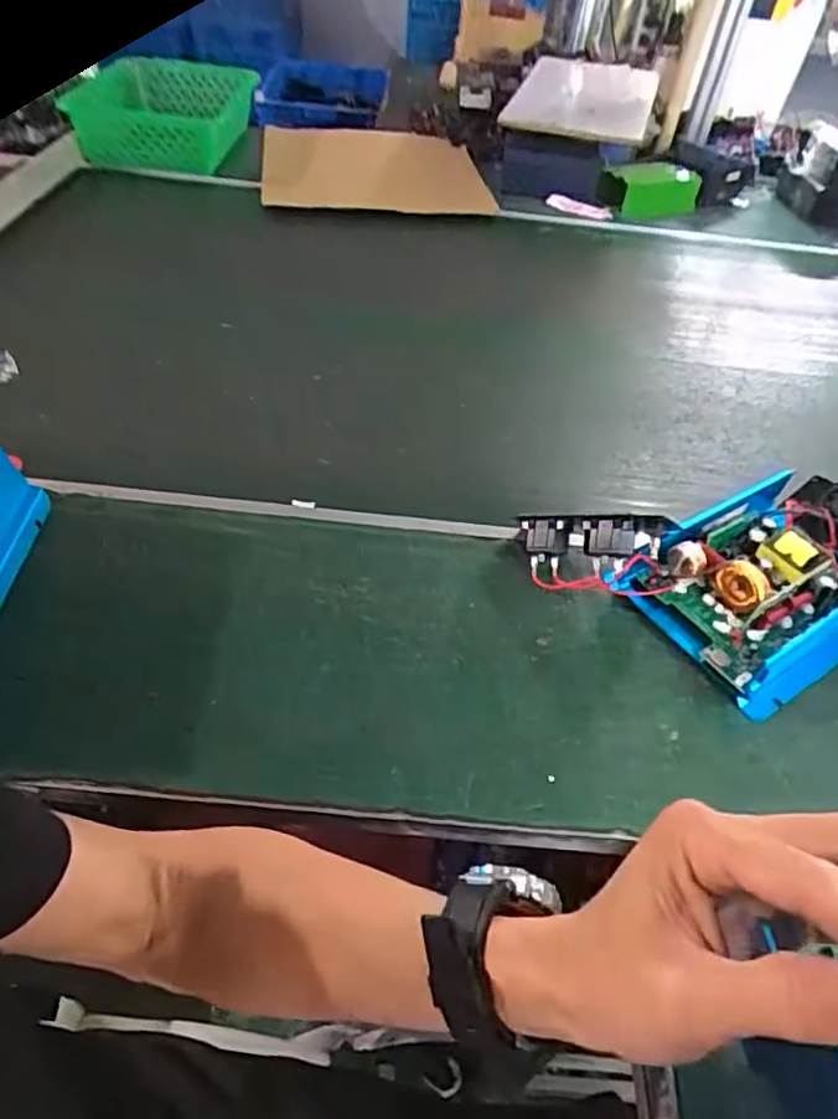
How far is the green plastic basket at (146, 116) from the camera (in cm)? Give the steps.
Edges: (57, 106), (248, 122)
Actual size ≈ 35.2 cm
Size in the image = √((248 - 57)² + (122 - 106)²) = 192 px
Focal length ≈ 710 px
Depth = focal length · actual size / size in the image = 710 · 35.2 / 192 = 130.2 cm
